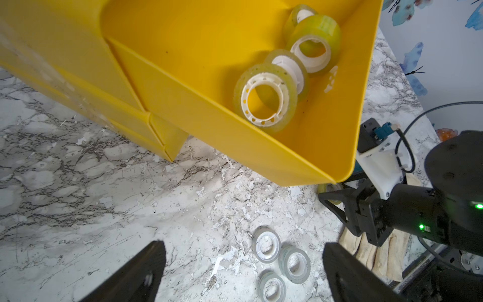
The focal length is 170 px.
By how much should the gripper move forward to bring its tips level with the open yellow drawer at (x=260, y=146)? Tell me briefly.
About 2.2 centimetres.
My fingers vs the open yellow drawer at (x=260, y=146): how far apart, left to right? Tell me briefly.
That's 0.9 centimetres right.
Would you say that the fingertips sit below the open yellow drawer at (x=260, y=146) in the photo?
Yes.
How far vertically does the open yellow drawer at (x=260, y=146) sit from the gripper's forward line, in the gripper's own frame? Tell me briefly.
Estimate: 5.0 centimetres up.
